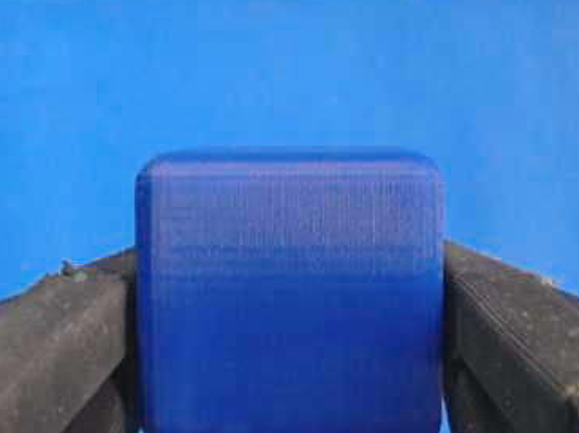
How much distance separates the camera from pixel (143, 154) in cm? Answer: 36.0 centimeters
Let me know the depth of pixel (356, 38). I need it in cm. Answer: 36.1 centimeters
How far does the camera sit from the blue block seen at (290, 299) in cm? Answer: 13.7 centimeters
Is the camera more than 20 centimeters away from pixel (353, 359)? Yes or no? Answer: no
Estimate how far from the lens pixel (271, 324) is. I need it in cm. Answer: 13.7 centimeters
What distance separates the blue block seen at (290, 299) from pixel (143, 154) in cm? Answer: 23.2 centimeters
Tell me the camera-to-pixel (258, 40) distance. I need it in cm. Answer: 36.1 centimeters
